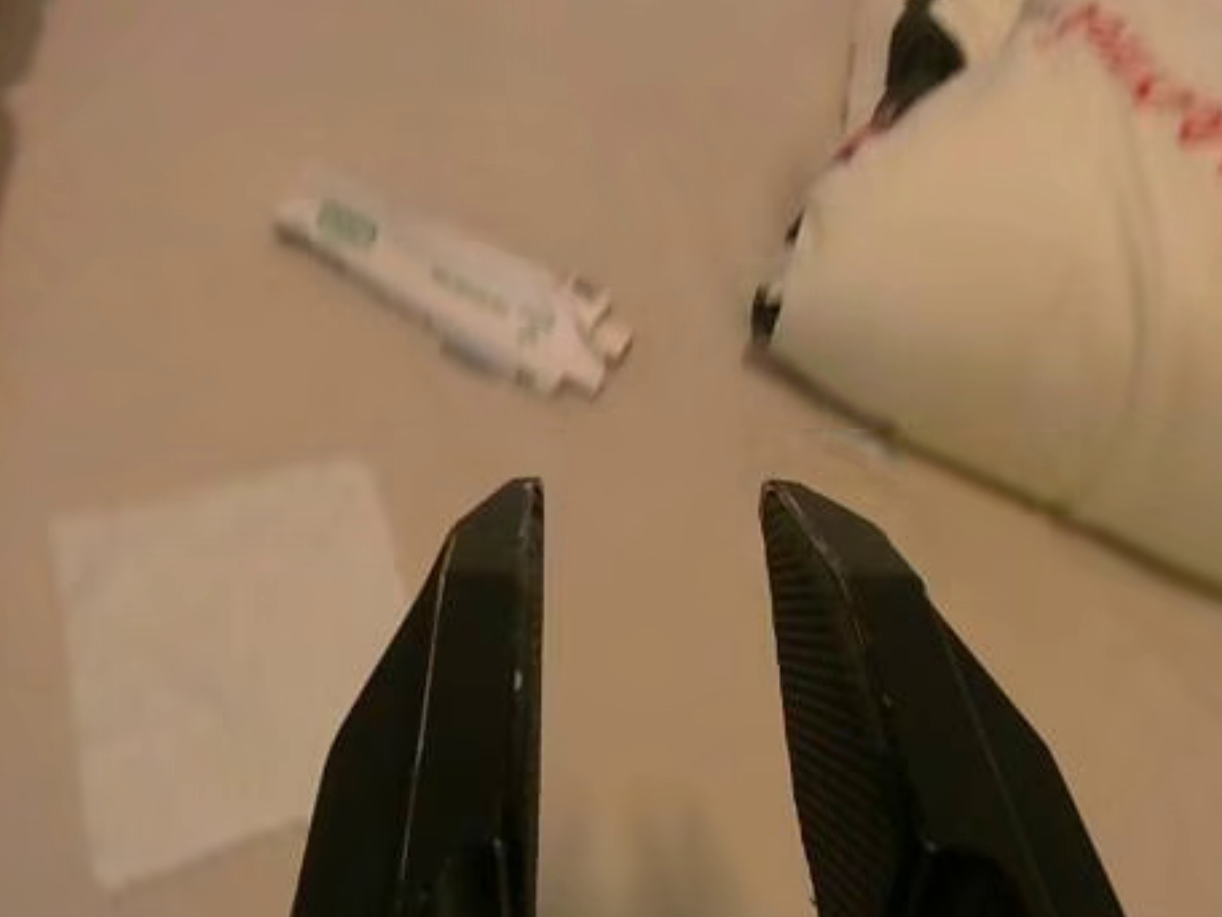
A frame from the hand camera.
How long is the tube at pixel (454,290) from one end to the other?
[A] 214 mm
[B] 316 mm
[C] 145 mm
[C] 145 mm
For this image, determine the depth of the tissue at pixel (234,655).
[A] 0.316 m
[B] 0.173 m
[A] 0.316 m
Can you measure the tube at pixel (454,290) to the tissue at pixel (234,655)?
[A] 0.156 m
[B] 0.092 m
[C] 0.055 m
[A] 0.156 m
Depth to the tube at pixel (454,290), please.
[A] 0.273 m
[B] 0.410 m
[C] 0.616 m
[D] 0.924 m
[B] 0.410 m
